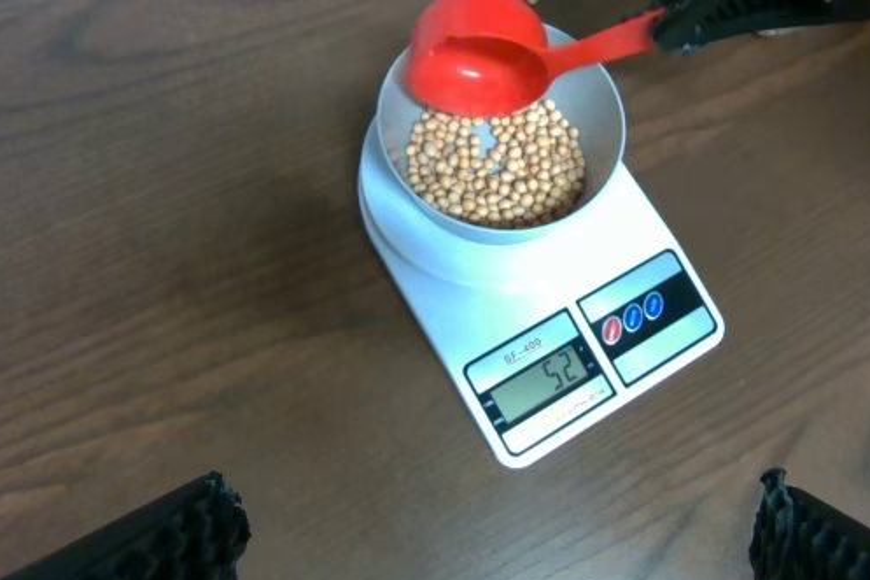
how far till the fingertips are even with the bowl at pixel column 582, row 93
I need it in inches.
Approximately 9.9 inches
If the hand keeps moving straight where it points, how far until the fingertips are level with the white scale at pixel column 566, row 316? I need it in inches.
Approximately 8.3 inches
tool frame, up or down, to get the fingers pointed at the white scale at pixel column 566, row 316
Down
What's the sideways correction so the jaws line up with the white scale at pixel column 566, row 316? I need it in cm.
Right: 3.5 centimetres
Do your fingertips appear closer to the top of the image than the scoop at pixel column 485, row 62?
No
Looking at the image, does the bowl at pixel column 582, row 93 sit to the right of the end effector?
Yes
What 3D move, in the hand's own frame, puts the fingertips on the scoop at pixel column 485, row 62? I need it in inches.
Left: 0.3 inches, up: 2.5 inches, forward: 8.3 inches
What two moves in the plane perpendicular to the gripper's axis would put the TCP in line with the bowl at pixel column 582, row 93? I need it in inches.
Right: 1.6 inches, up: 1.8 inches
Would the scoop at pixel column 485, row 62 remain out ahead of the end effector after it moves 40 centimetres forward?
No
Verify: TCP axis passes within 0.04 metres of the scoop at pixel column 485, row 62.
No
